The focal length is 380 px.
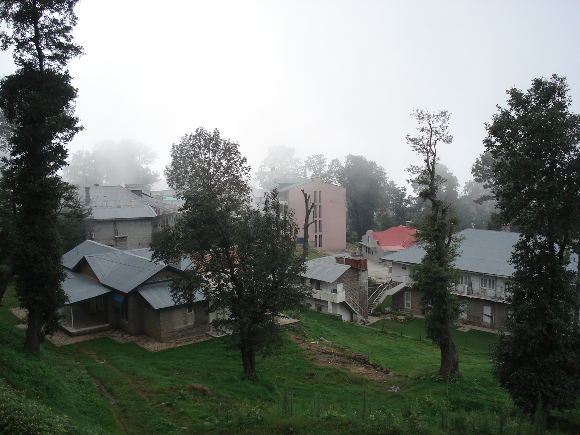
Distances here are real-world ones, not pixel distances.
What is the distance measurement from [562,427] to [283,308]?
34.3ft

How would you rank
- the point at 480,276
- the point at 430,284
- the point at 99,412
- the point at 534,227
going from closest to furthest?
the point at 99,412
the point at 534,227
the point at 430,284
the point at 480,276

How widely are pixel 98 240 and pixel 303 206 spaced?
29.6m

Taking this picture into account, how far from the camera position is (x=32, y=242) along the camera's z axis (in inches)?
526

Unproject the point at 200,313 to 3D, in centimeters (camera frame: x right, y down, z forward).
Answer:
(-518, 553, 2186)

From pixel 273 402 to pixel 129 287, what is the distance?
446 inches

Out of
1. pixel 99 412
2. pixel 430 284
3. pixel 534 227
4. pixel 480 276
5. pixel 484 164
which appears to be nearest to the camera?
pixel 99 412

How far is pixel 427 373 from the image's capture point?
1747 centimetres

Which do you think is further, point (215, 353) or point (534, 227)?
point (215, 353)

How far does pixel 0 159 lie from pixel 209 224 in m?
10.3

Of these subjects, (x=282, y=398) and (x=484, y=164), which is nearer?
(x=282, y=398)

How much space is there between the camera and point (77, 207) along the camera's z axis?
3055 centimetres

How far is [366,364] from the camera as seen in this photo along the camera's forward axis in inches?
763

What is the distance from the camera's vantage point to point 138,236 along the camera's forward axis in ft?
135

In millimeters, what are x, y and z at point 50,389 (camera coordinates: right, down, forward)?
(-6983, 5024, 11062)

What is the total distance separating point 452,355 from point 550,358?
4766 mm

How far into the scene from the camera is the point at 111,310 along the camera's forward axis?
74.0ft

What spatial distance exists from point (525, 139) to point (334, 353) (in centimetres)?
1356

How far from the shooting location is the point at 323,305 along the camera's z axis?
31.1 meters

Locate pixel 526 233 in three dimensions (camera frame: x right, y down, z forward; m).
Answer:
(8.64, 0.59, 13.85)

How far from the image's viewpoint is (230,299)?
15.3 m

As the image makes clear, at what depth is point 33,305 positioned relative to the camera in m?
13.7

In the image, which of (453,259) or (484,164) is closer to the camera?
(453,259)
